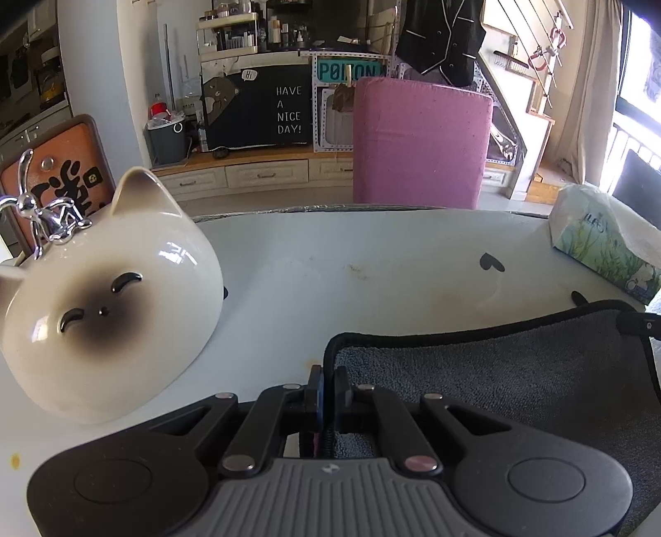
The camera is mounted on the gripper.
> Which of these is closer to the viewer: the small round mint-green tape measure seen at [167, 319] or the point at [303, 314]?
not in the image
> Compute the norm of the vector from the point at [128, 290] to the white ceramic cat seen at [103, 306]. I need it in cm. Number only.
1.6
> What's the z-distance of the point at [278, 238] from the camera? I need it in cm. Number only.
27.5
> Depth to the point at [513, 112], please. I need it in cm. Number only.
136.7
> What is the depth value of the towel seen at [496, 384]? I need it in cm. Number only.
16.7
